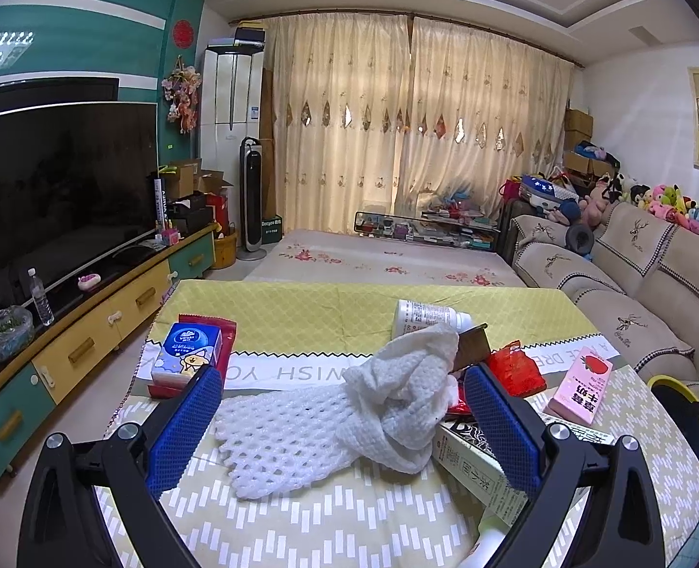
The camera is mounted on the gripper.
- pixel (477, 188) camera distance: 2.59 metres
- pixel (232, 278) camera distance: 1.95 metres
- pixel (510, 472) camera distance: 0.06 metres
- pixel (561, 198) camera distance: 1.85 metres
- pixel (426, 138) camera distance: 2.47 metres
